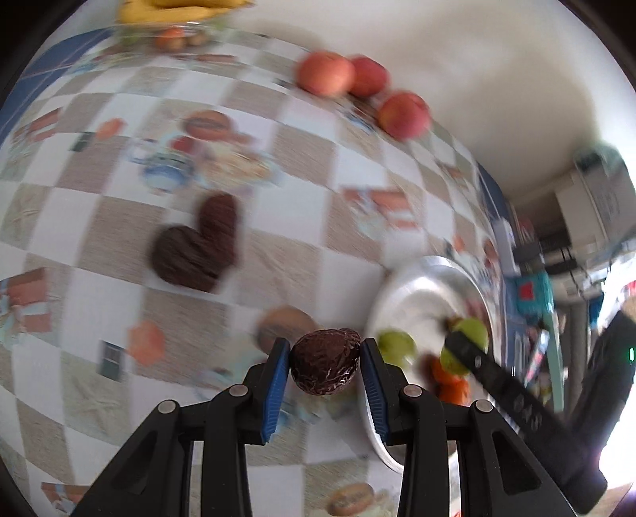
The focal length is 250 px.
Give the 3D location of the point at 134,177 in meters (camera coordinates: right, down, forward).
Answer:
(-0.146, -0.080, 0.137)

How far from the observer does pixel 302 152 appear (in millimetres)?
209

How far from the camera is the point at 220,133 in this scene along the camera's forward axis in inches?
6.90

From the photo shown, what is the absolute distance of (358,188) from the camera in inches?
9.07

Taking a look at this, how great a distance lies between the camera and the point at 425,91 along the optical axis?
0.329 metres

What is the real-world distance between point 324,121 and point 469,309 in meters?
0.283

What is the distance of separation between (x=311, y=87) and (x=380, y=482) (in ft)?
1.437

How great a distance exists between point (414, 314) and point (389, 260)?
6.0cm

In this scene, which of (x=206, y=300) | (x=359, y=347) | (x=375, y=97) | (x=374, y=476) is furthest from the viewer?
(x=375, y=97)

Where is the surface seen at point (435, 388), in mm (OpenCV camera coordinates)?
(126, 120, 230)

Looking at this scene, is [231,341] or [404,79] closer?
[231,341]

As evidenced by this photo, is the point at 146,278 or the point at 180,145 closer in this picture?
the point at 146,278

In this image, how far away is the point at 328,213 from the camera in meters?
0.210

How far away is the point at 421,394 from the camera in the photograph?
0.232 ft

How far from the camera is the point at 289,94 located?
0.220 meters

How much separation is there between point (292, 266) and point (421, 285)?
13.9 centimetres

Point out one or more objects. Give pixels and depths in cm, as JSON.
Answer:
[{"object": "silver tray", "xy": [416, 286], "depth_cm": 23.6}, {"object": "wrinkled dark brown fruit", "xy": [324, 366], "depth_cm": 10.2}]

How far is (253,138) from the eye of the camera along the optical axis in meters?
0.189
